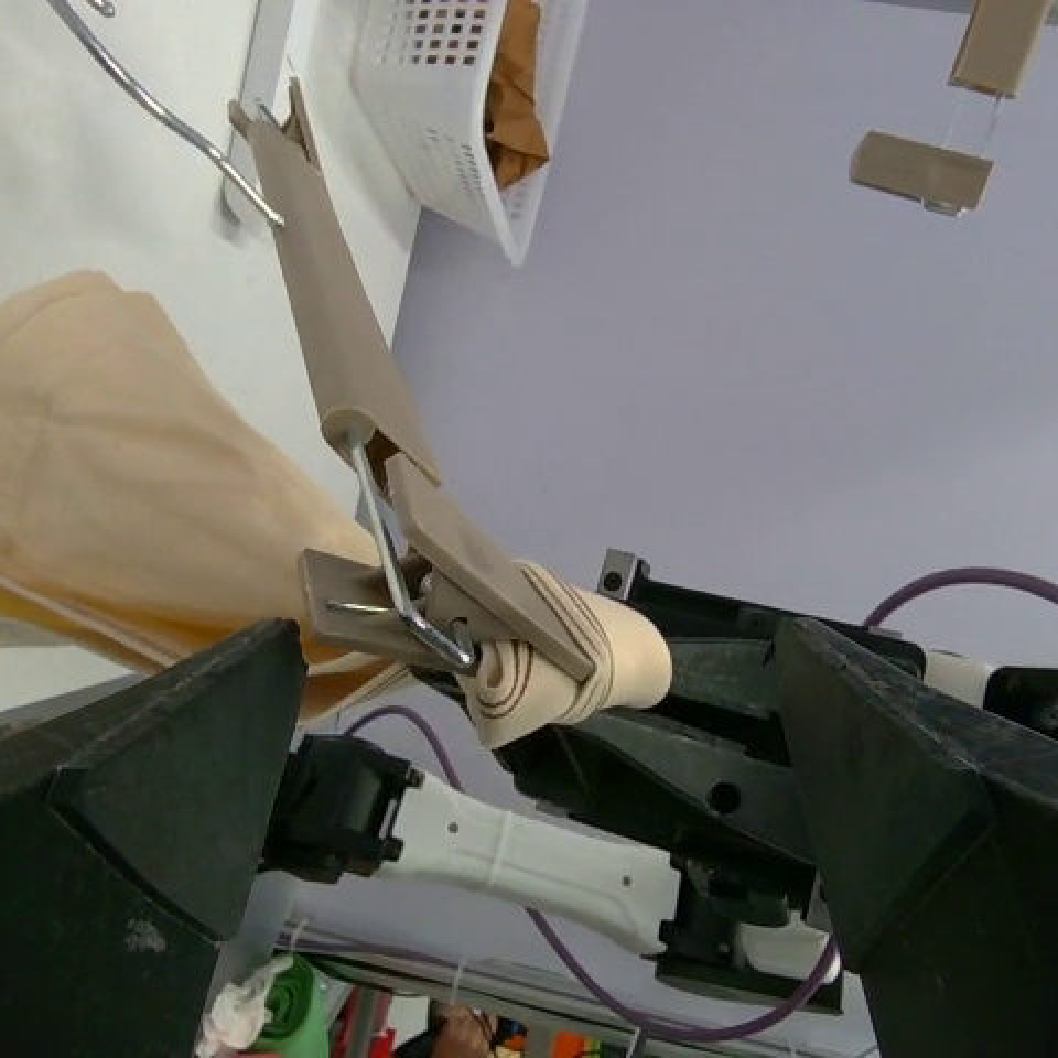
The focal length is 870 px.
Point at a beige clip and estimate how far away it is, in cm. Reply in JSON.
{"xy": [940, 177], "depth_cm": 36.2}
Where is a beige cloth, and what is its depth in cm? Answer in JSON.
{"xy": [76, 494], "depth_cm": 17.7}
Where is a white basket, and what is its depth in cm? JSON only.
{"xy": [424, 56], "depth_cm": 56.9}
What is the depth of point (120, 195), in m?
0.39
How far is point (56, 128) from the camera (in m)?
0.34
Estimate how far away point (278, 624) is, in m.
0.14
